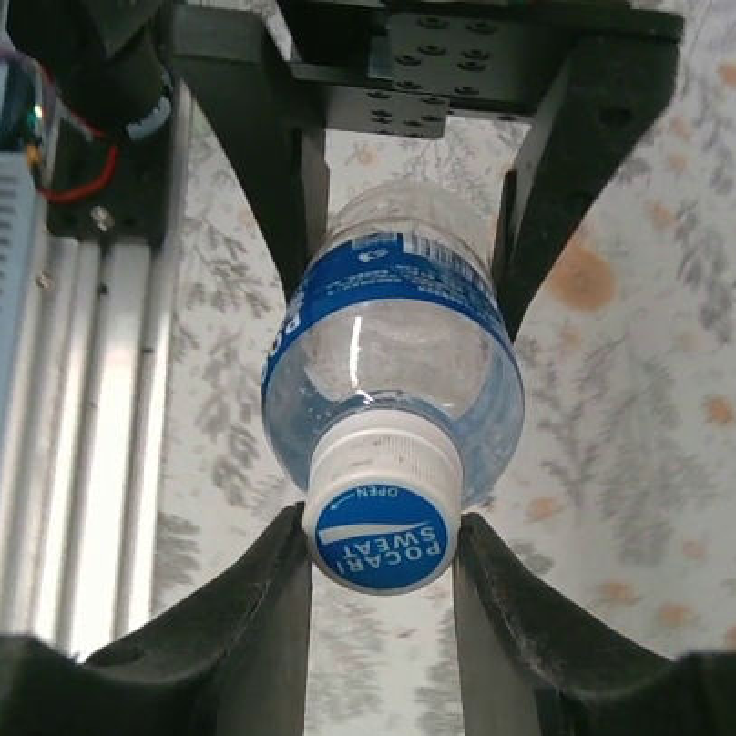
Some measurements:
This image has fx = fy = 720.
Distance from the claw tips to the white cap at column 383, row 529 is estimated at 20 millimetres.
